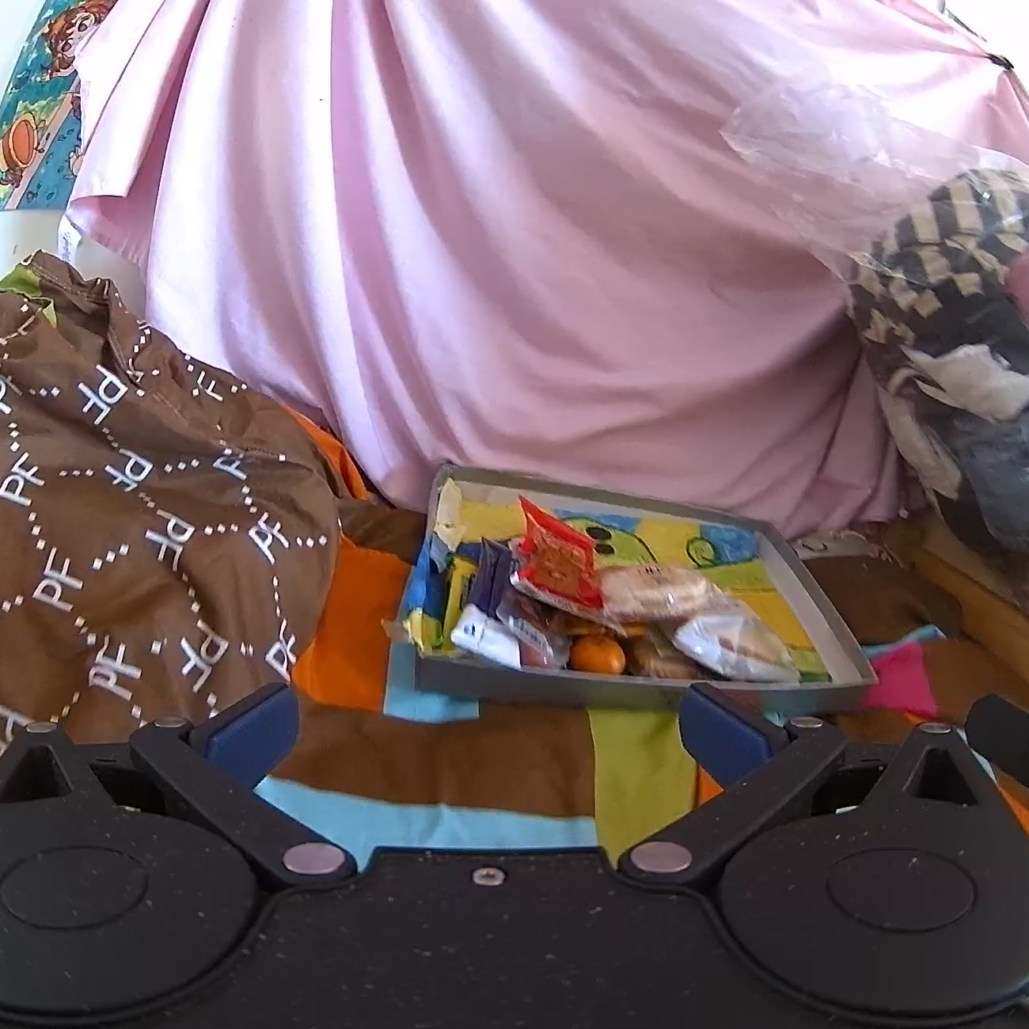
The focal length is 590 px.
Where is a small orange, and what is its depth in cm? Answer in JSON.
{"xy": [598, 655], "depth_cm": 38.0}
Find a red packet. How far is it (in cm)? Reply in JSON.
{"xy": [558, 564], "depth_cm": 43.3}
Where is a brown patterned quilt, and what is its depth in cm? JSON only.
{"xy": [47, 539], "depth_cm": 27.1}
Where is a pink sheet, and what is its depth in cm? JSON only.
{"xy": [522, 278], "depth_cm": 51.2}
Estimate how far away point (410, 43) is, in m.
0.415
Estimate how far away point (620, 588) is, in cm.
38.1
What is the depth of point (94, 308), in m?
0.362
